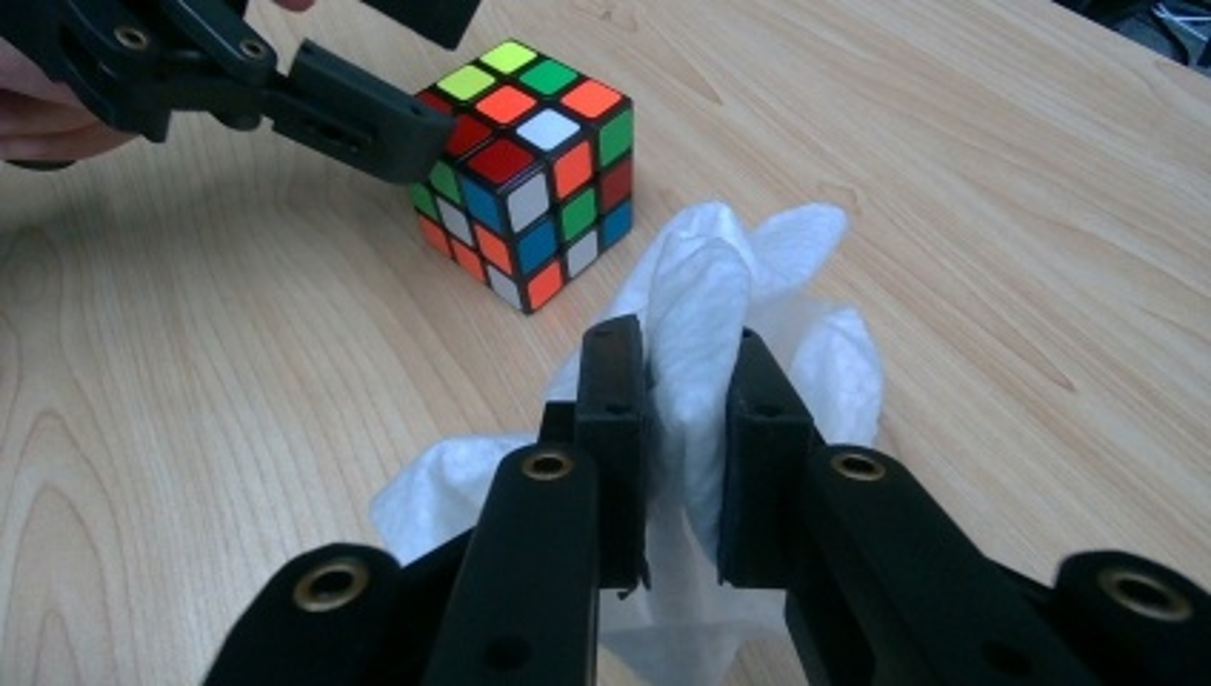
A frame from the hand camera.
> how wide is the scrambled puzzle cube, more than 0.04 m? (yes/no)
Yes
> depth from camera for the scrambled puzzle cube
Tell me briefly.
Its depth is about 0.177 m.
